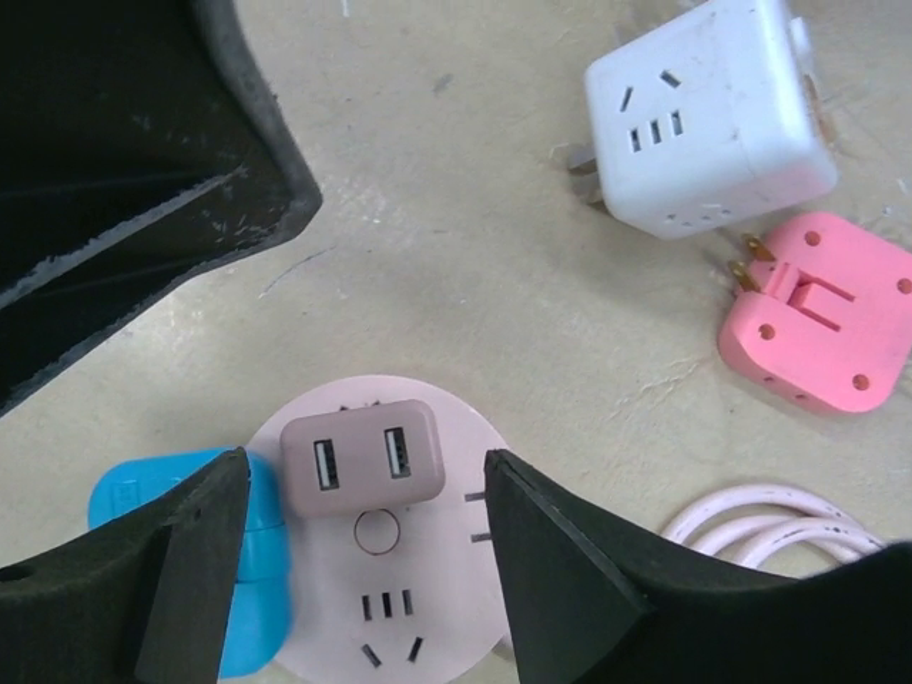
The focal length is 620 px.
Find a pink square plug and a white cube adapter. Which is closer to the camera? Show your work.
Pink square plug: pixel (831, 307), depth ≈ 21.7 cm
White cube adapter: pixel (713, 156), depth ≈ 17.6 cm
Compare the depths: 17.6 < 21.7
Closer: white cube adapter
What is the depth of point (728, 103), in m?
0.174
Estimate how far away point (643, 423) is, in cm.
22.7
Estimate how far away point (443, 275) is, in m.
0.237
